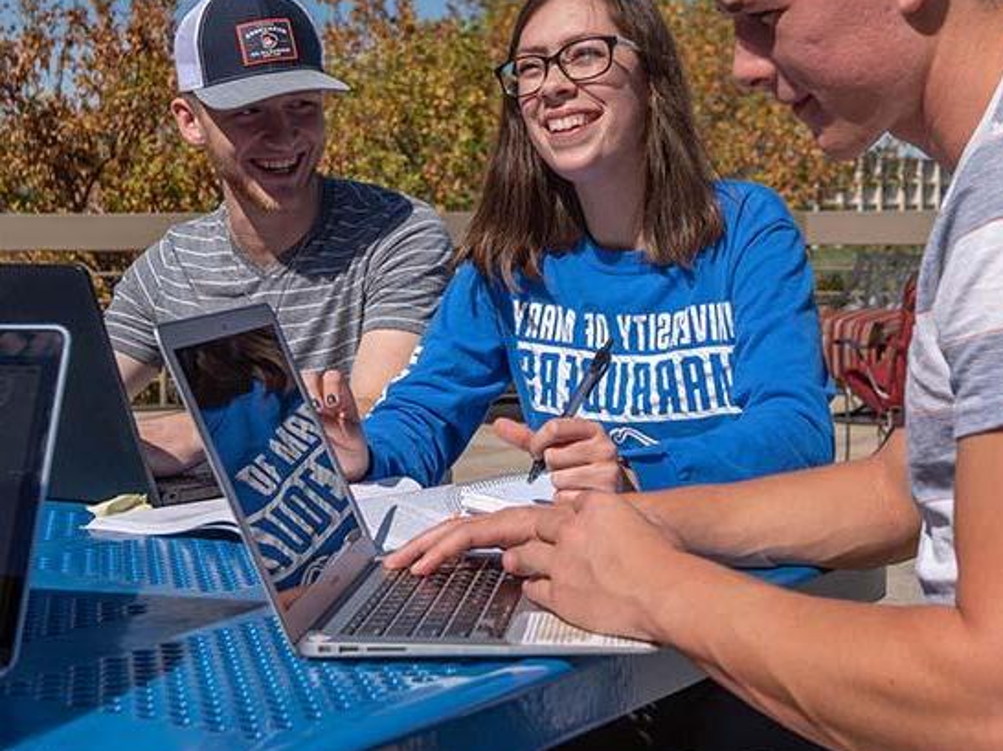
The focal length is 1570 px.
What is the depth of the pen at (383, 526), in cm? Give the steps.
Opposite edges: (394, 504), (381, 554)
Physical span across the view ≈ 6.2 cm
Span in pixels = √((394 − 381)² + (554 − 504)²) = 52 px
Distance from the camera = focal length × physical span ÷ span in pixels = 1570 × 6.2 ÷ 52 = 187.2 cm
